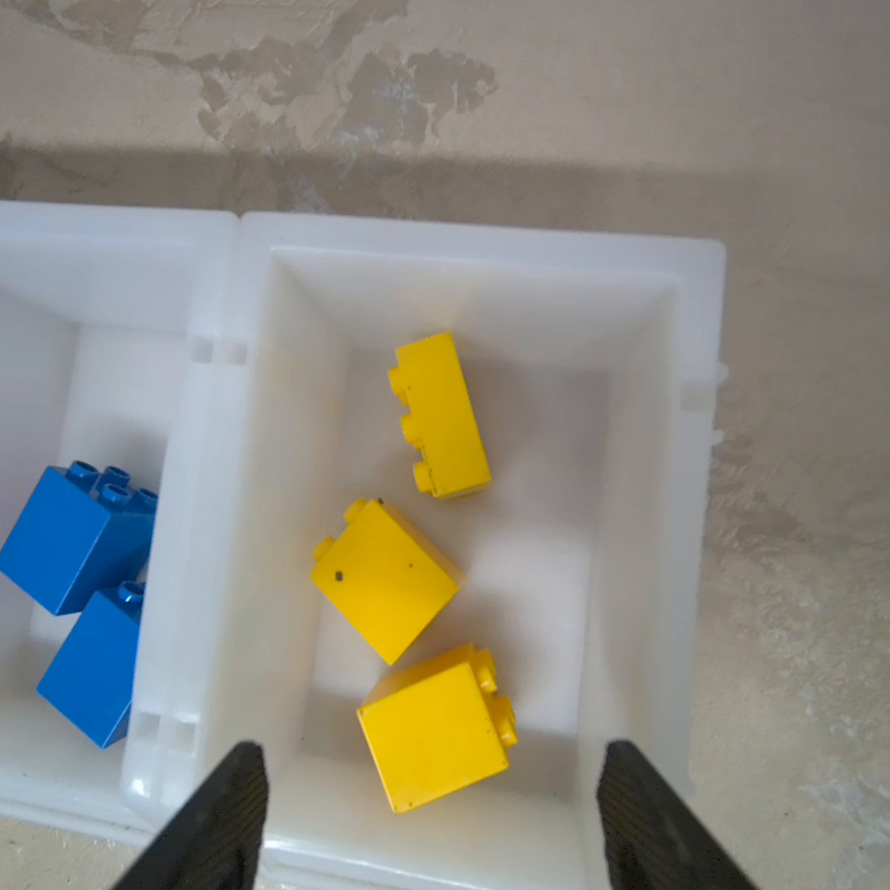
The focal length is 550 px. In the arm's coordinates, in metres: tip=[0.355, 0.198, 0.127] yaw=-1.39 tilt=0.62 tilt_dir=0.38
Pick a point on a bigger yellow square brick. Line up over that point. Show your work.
Bigger yellow square brick: at (439, 731)
Going straight down, the gripper lands at: (463, 680)
Offset right in the picture: about -0.008 m
Offset up in the picture: about -0.015 m
Picture right, in the arm's axes = (cos(yaw), sin(yaw)) = (cos(-1.39), sin(-1.39)) = (0.180, -0.984)
Picture up, in the arm's axes = (-sin(yaw), cos(yaw)) = (0.984, 0.180)
Move = offset right * picture right + offset up * picture up = -0.008 * (0.180, -0.984) + (-0.015) * (0.984, 0.180) = (-0.016, 0.005) m
Goal = tip + move = (0.355, 0.198) + (-0.016, 0.005) = (0.339, 0.203) m
Distance to move = sqrt((-0.016)^2 + 0.005^2) = 0.017 m
Lined up before moving (within 0.02 m)? 0.017 < 0.02, so yes
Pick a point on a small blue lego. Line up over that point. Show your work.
Small blue lego: at (77, 545)
Going straight down, the gripper lands at: (463, 680)
Offset right in the picture: about -0.131 m
Offset up in the picture: about 0.039 m
Picture right, in the arm's axes = (cos(yaw), sin(yaw)) = (cos(-1.39), sin(-1.39)) = (0.180, -0.984)
Picture up, in the arm's axes = (-sin(yaw), cos(yaw)) = (0.984, 0.180)
Move = offset right * picture right + offset up * picture up = -0.131 * (0.180, -0.984) + 0.039 * (0.984, 0.180) = (0.015, 0.136) m
Goal = tip + move = (0.355, 0.198) + (0.015, 0.136) = (0.370, 0.334) m
Distance to move = sqrt(0.015^2 + 0.136^2) = 0.137 m
Lined up before moving (within 0.02 m)? 0.137 >= 0.02, so no
